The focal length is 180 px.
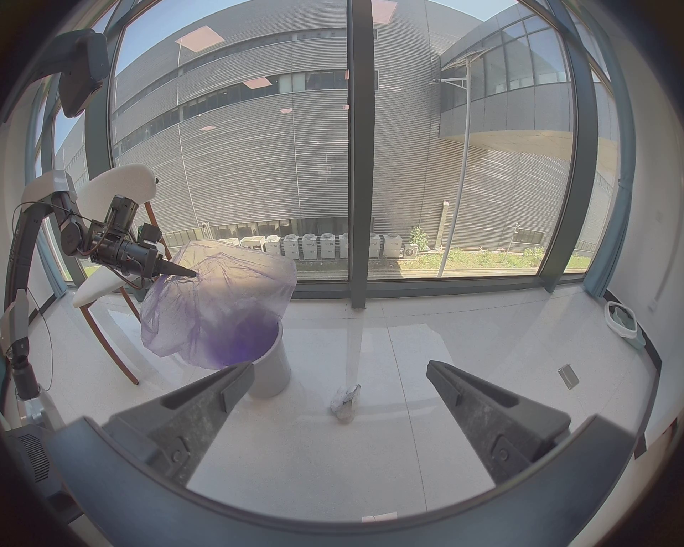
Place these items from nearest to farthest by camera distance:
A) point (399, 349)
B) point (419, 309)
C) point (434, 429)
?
point (434, 429) → point (399, 349) → point (419, 309)

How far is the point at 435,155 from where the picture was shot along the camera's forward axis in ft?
2.228

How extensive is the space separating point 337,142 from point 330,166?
0.102 metres

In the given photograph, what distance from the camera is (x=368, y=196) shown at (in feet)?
1.984

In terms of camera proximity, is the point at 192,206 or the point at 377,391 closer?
the point at 377,391

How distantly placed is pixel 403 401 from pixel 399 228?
0.729m

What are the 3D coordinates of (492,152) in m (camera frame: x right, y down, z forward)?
(0.737, -0.594, 0.639)

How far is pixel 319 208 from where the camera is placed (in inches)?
31.52

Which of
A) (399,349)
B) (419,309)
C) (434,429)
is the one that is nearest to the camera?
(434,429)

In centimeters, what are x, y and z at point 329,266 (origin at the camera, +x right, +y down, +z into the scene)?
(-6.4, -4.1, 95.2)

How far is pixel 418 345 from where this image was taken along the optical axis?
68.9 cm

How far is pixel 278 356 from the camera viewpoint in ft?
1.494

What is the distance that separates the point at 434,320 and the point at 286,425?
2.408 feet

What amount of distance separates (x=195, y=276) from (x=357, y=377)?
1.858ft

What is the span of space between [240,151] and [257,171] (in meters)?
0.123

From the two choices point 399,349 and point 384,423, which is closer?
point 384,423

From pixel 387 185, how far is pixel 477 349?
0.806 metres

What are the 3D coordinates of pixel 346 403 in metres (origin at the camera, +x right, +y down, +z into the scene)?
(0.012, 0.351, 0.443)

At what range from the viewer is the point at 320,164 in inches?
27.51

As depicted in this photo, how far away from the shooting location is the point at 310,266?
0.954 metres

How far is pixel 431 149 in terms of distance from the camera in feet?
2.188

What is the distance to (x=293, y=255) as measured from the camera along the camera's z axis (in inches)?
36.46

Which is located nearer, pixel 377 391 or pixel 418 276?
pixel 377 391
